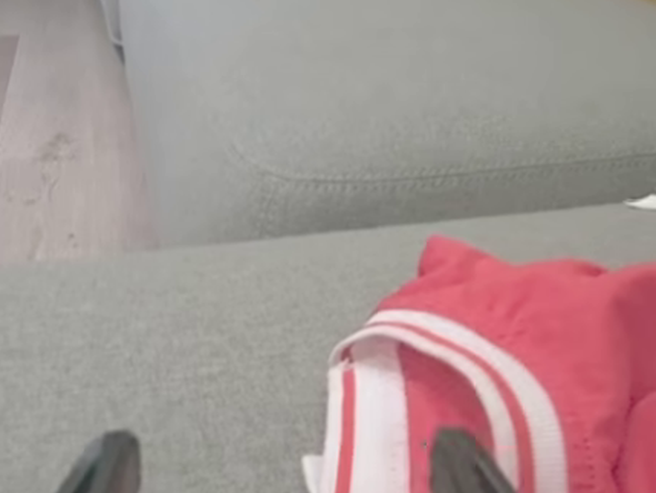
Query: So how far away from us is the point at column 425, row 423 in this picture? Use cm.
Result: 17.7
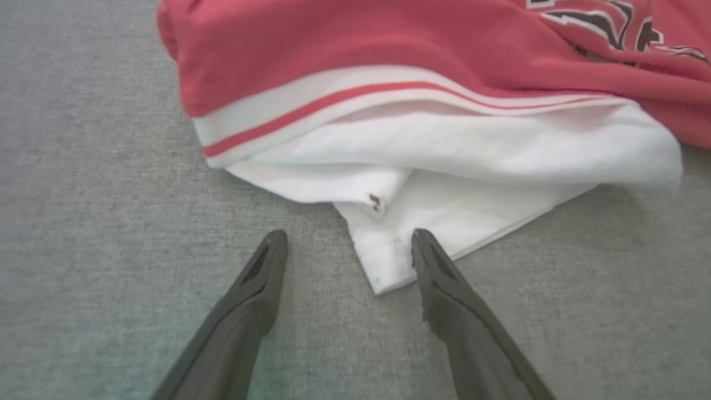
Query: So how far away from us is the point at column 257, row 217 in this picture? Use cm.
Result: 10.5
